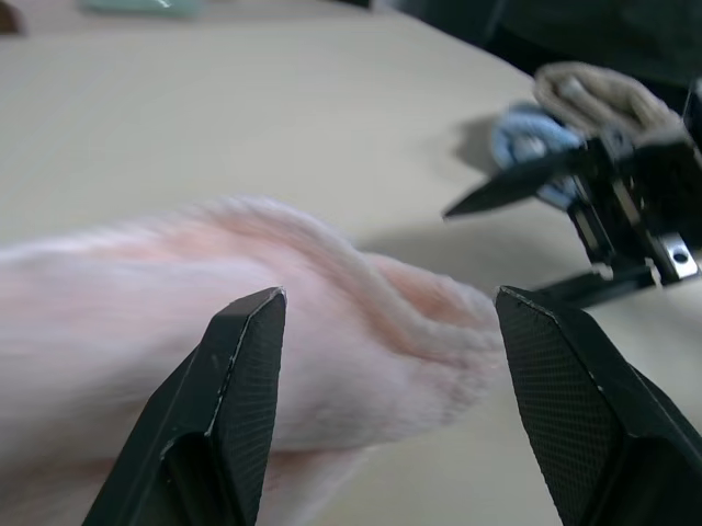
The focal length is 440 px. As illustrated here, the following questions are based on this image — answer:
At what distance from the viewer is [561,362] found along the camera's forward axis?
7.4cm

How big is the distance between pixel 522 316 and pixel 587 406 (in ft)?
0.091

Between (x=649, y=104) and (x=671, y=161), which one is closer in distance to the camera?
(x=671, y=161)

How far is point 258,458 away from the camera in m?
0.077

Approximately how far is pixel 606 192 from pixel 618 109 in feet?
0.702

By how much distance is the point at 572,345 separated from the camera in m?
0.071

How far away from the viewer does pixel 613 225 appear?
195mm

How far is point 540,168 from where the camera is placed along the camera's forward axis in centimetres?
19.9

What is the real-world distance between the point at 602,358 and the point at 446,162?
0.312 metres

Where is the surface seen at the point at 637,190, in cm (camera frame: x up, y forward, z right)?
(3.2, 18.6, 12.4)

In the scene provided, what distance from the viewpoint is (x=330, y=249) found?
0.153 meters

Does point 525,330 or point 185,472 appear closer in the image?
point 185,472

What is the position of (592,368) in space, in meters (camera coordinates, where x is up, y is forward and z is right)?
(-0.016, 0.066, 0.037)

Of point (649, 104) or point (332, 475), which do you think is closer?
point (332, 475)

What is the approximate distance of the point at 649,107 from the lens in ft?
1.131

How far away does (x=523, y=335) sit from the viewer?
0.091 meters

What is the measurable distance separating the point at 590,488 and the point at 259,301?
0.214 ft
